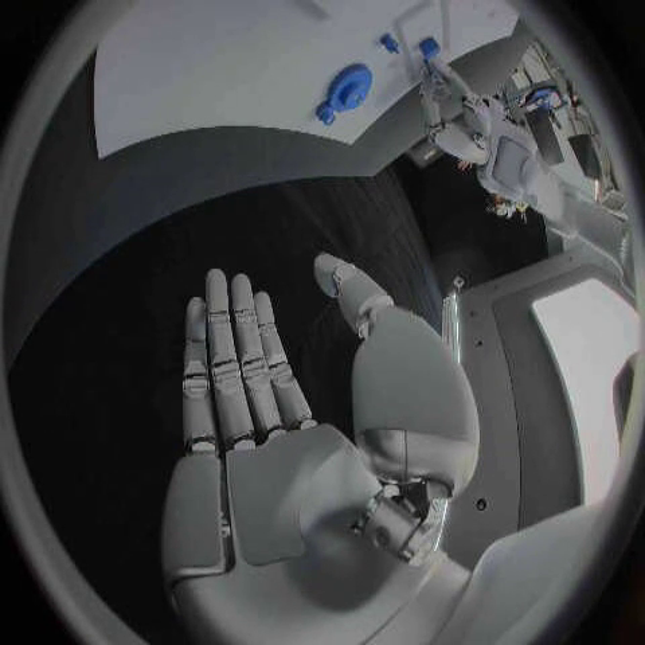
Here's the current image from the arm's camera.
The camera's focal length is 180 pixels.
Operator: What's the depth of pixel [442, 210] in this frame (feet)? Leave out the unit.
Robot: 6.3
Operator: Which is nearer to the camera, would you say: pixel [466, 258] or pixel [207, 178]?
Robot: pixel [207, 178]
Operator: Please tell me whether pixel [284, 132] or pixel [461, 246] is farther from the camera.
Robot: pixel [461, 246]
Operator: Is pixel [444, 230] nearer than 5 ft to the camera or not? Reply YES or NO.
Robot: NO
